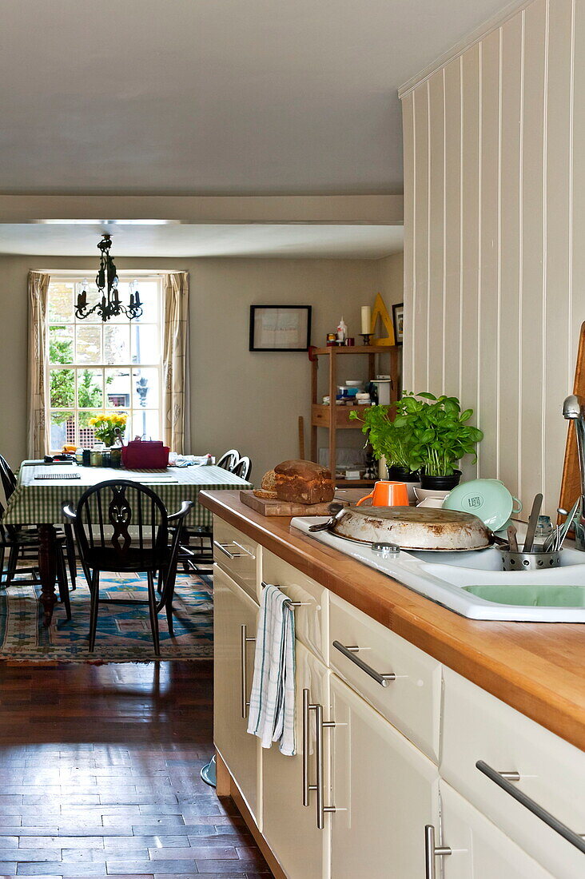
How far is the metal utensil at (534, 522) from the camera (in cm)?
180.8
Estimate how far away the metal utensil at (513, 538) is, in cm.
180.3
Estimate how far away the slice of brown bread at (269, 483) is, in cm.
258.0
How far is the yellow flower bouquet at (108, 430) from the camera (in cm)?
641.0
